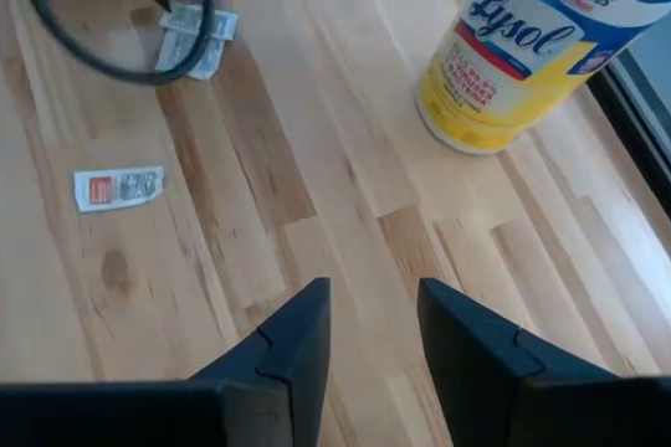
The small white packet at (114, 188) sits 30.1 centimeters from the camera.
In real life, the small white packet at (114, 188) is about 6.1 centimeters long.
